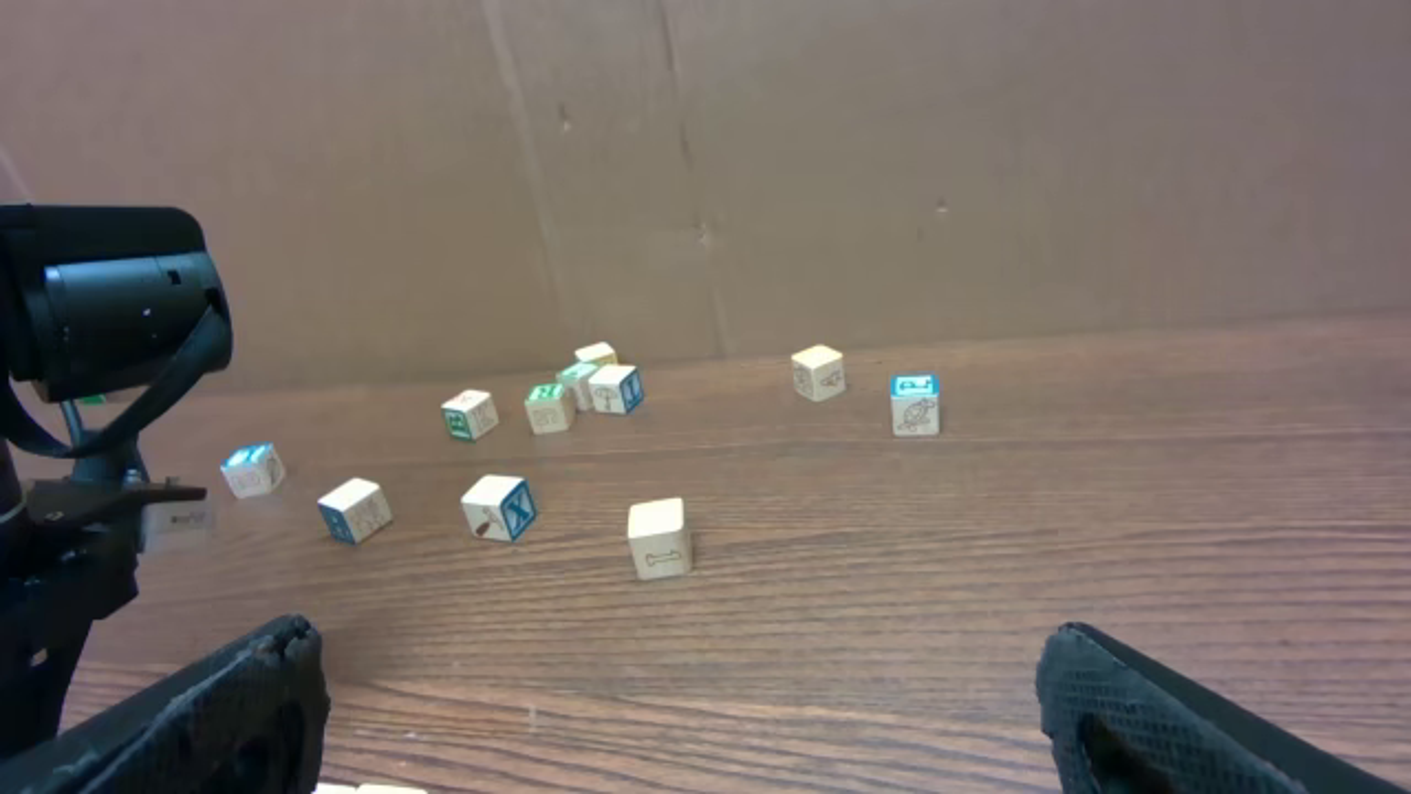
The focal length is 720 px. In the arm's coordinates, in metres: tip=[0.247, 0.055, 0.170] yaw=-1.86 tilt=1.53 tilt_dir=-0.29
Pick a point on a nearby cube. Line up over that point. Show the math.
Nearby cube: pixel (658, 537)
Spot straight below the gripper: below the picture
Gap right in the picture ≈ -0.052 m
Gap up in the picture ≈ 0.243 m
Picture right, in the arm's axes = (cos(yaw), sin(yaw)) = (cos(-1.86), sin(-1.86)) = (-0.285, -0.958)
Picture up, in the arm's axes = (-sin(yaw), cos(yaw)) = (0.958, -0.285)
Move = gap right × picture right + gap up × picture up = -0.052 × (-0.285, -0.958) + 0.243 × (0.958, -0.285) = (0.248, -0.019) m
Target = tip + move = (0.247, 0.055) + (0.248, -0.019) = (0.495, 0.036) m
Distance to move = √(0.248² + (-0.019)²) = 0.249 m
Lined up already (within 0.02 m)? 0.249 ≥ 0.02, so no
